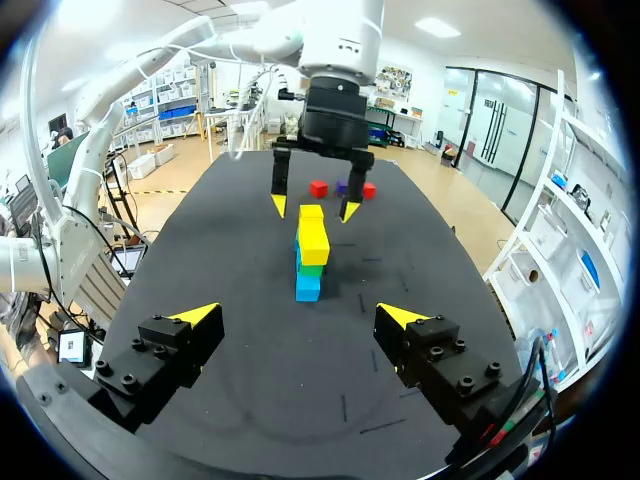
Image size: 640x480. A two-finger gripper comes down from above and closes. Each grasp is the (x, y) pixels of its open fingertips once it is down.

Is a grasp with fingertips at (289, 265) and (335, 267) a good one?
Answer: Yes

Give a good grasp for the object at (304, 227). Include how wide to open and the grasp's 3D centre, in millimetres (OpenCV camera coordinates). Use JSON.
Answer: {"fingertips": [[284, 244], [335, 246]], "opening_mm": 69, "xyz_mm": [5, 17, 288]}

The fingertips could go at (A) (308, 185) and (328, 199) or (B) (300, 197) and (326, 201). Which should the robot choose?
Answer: A

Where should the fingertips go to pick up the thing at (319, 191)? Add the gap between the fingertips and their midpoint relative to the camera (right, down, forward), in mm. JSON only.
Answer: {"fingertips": [[305, 190], [330, 193]], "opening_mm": 62, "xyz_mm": [29, -100, 511]}

